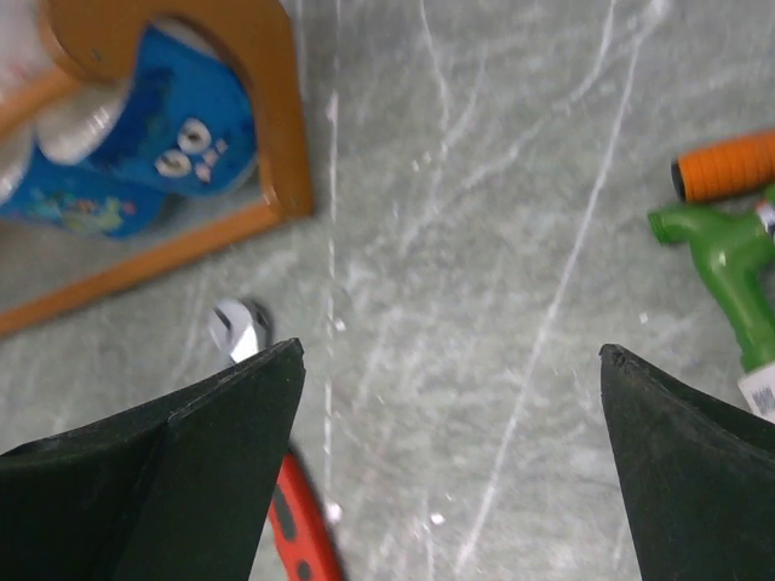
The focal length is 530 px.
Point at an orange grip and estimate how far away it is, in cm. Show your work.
Pixel: (745, 162)
Endpoints: (739, 137), (755, 186)
Apparent size = √((755 - 739)² + (186 - 137)²) = 52 px
Physical size ≈ 2.5 cm
Distance = focal length · physical size / apparent size = 530 · 2.5 / 52 = 25.5 cm
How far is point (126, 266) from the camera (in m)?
0.44
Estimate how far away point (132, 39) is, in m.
0.28
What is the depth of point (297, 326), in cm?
38.5
